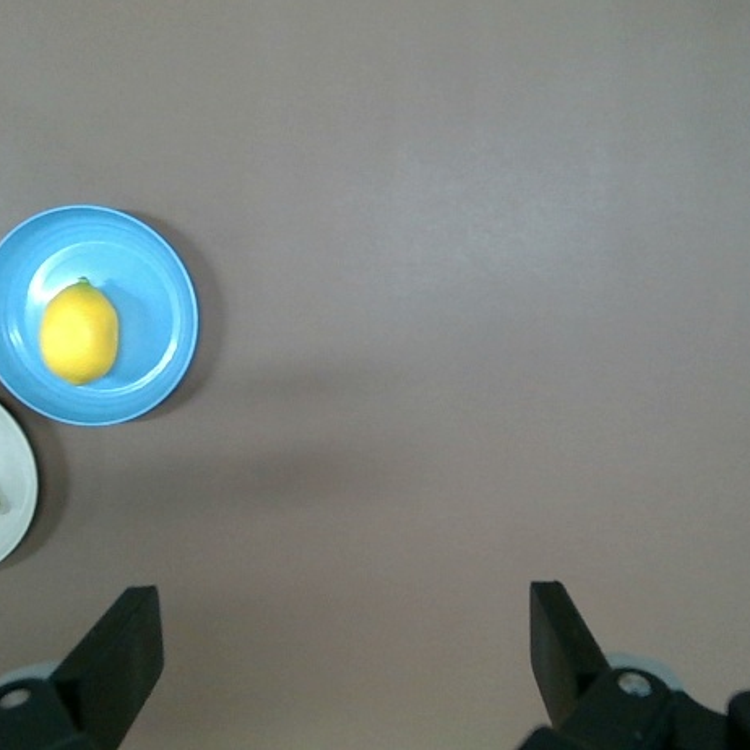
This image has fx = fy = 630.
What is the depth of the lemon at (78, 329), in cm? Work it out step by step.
True size ≈ 8.8 cm
Edges: (78, 281), (78, 383)
Size in the image = 383 - 281 = 102 px
Distance = focal length × true size / size in the image = 630 × 8.8 / 102 = 54.4 cm
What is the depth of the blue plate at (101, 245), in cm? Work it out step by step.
True size ≈ 19.7 cm
Edges: (86, 206), (86, 424)
Size in the image = 424 - 206 = 218 px
Distance = focal length × true size / size in the image = 630 × 19.7 / 218 = 56.9 cm
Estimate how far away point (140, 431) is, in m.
0.600
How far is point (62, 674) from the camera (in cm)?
11.4
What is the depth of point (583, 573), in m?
0.622
